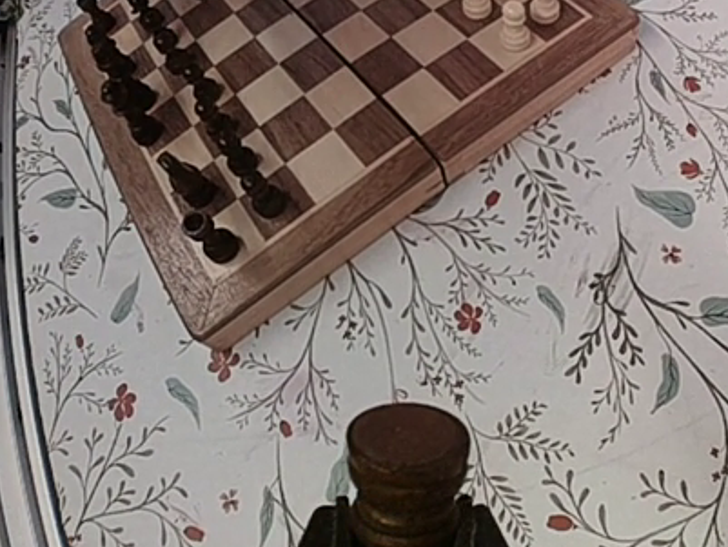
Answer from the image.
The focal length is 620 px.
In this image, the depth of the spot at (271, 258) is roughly 0.290m.
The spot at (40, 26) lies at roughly 0.453m from the camera.
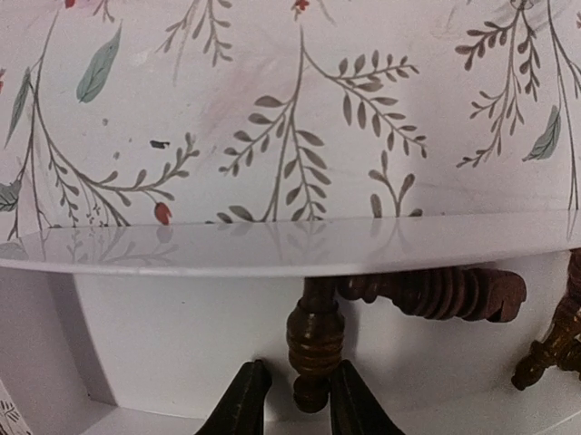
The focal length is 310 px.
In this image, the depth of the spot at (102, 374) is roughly 0.095m.
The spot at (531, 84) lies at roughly 0.078m from the camera.
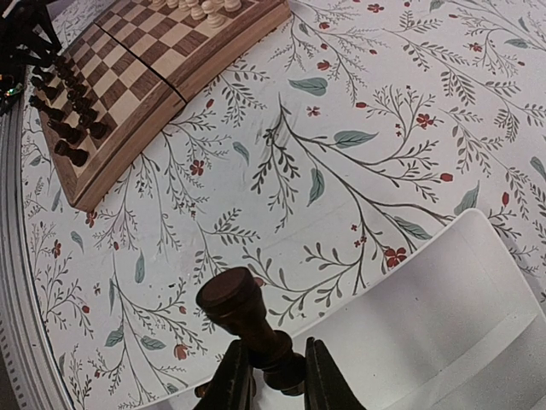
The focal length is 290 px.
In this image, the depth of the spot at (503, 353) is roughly 0.133m.
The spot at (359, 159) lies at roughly 0.198m from the camera.
